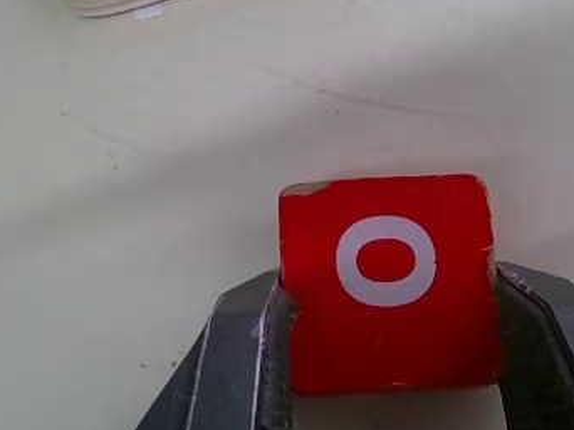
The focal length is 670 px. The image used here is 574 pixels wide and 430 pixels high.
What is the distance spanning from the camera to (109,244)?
118 millimetres

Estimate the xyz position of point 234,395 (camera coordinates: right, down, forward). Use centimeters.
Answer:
(-0.5, 1.9, 6.8)

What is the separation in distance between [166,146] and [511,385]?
74mm

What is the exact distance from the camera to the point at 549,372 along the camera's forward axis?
0.069 meters

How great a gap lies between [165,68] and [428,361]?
7.5 centimetres

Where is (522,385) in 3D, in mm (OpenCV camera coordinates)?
(29, 21, 78)

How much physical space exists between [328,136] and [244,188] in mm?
18

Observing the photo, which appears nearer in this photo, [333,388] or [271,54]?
[333,388]

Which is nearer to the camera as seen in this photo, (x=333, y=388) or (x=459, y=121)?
(x=333, y=388)

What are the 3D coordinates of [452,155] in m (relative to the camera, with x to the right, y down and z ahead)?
(0.030, -0.011, 0.117)

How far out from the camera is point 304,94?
0.124 m

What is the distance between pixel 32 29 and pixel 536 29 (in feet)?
0.321

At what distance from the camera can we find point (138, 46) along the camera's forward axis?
13.1 cm

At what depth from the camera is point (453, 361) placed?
93 mm

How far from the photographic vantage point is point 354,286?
9.3 cm

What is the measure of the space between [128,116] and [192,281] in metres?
0.034

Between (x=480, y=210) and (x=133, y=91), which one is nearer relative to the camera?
(x=480, y=210)

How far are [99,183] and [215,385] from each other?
0.207 feet

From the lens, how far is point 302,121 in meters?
0.122

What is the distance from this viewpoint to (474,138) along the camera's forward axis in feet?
0.388

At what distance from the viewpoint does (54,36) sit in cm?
13.4
